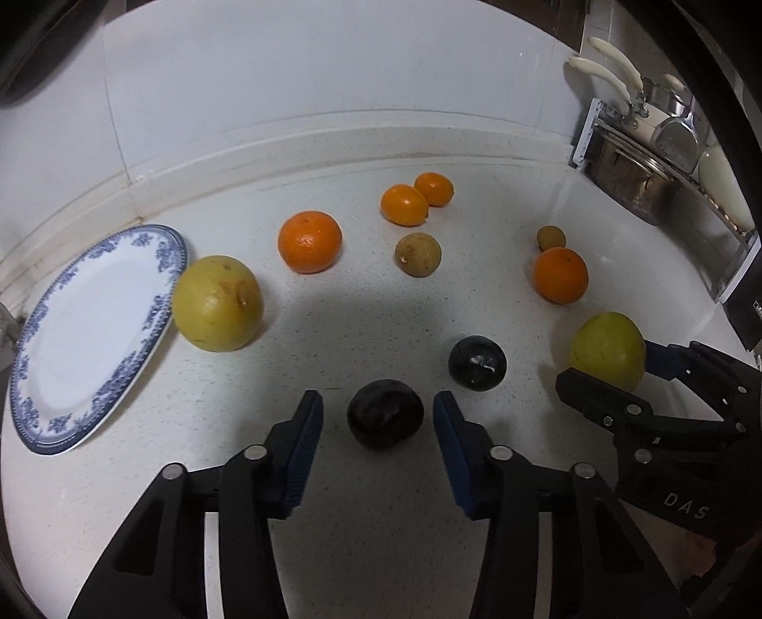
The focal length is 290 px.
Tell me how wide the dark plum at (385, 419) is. Maybe 1.2 inches.
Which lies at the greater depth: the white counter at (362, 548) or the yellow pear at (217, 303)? The yellow pear sits farther back.
